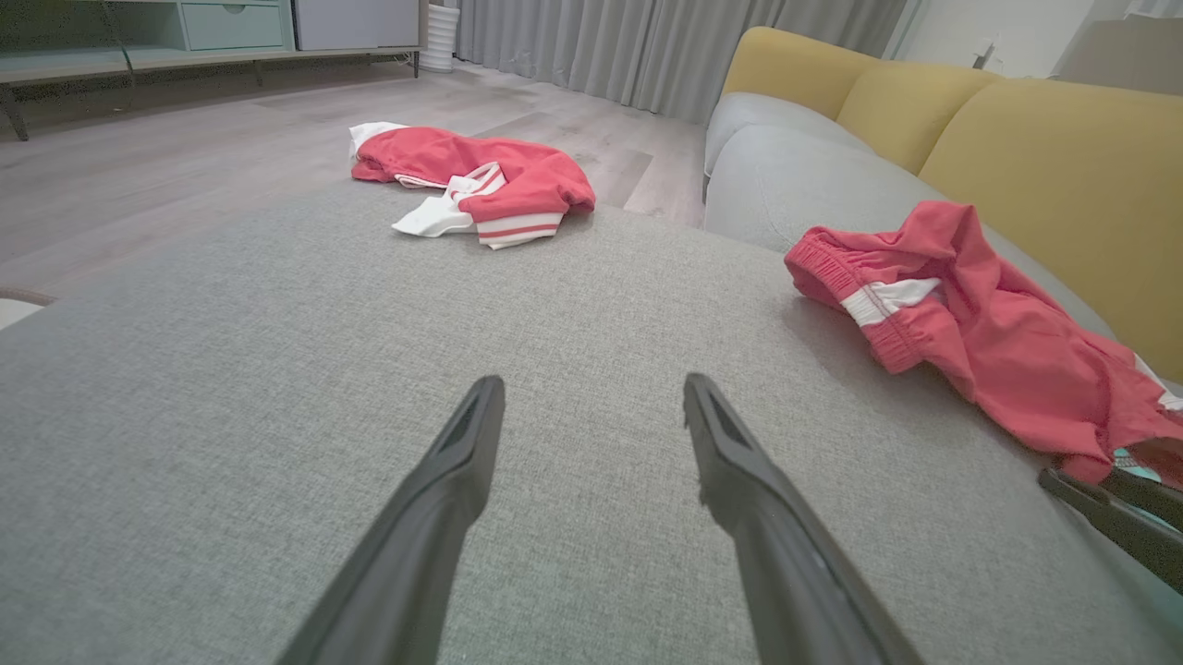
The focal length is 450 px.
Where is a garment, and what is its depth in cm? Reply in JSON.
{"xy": [491, 199], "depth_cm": 29.7}
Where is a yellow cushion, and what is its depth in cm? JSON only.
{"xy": [1057, 153], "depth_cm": 87.5}
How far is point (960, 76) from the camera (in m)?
1.384
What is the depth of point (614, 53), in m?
3.255
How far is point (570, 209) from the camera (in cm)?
37.7
